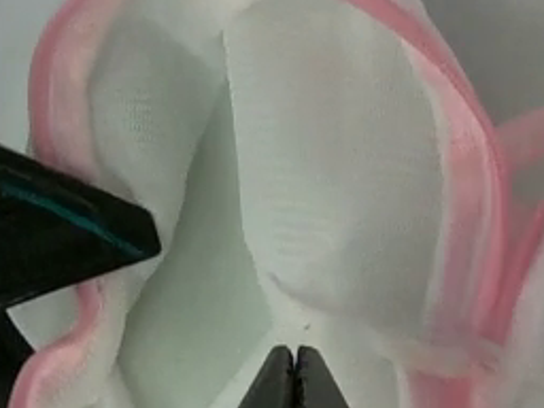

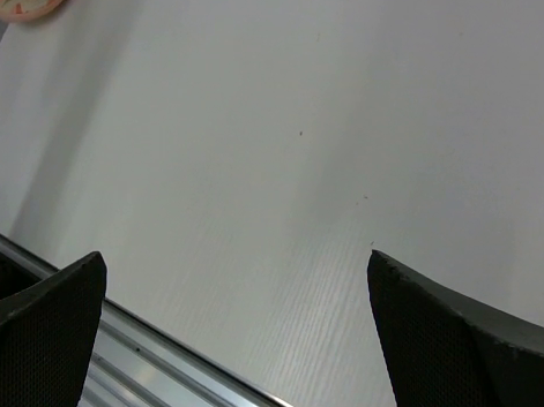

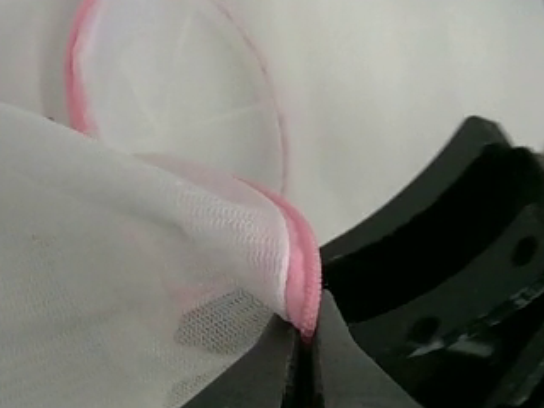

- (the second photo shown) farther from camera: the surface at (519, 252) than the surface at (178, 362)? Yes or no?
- No.
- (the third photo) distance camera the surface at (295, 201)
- Roughly 40 cm.
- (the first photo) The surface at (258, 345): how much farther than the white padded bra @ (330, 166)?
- Roughly 5 cm.
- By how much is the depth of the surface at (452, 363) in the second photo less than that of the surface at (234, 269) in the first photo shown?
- 17 cm.
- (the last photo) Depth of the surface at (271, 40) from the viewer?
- Roughly 40 cm.
